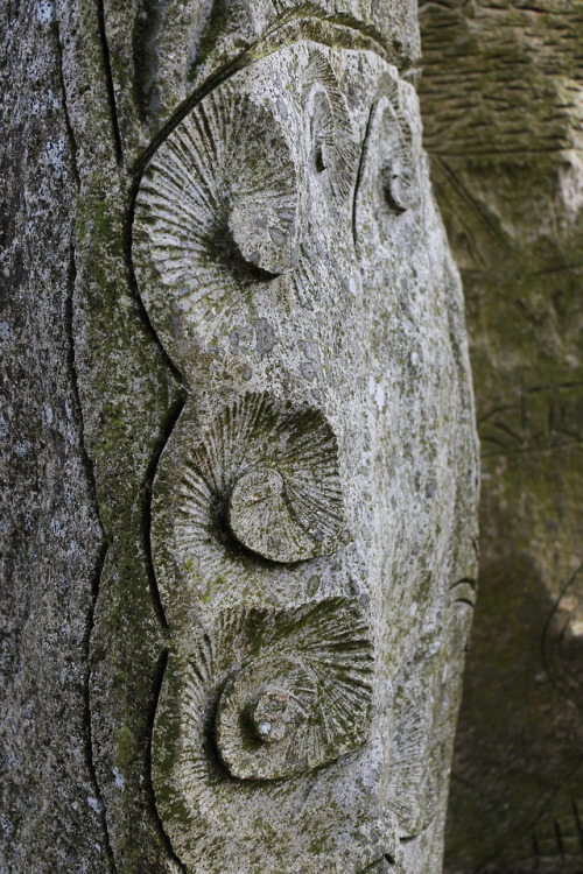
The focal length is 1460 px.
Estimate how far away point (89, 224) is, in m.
1.31
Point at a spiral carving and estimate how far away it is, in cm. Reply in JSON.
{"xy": [265, 483], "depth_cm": 135.4}
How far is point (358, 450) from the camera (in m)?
1.48
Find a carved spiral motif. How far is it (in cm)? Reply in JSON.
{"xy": [213, 215], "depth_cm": 131.1}
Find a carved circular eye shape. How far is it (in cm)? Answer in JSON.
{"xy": [297, 692], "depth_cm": 139.6}
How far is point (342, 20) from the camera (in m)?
1.52
